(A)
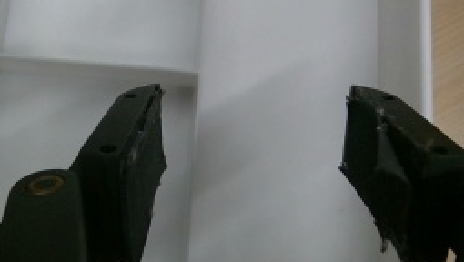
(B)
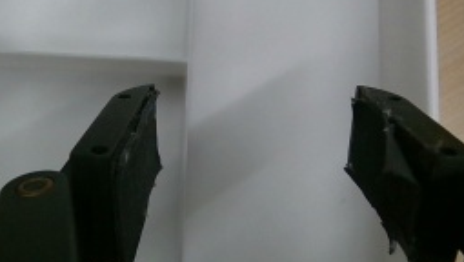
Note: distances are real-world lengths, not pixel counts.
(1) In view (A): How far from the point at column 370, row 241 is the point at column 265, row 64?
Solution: I'd say 83 mm.
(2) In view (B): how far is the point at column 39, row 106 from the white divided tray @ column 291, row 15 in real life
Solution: Around 102 mm, point to point.
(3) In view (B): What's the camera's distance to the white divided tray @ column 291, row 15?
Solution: 154 mm.
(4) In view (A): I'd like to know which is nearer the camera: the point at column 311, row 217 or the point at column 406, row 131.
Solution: Closer: the point at column 406, row 131
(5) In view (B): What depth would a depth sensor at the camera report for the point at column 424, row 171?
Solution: That's 73 mm.
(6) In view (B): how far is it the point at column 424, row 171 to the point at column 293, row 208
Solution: I get 83 mm.
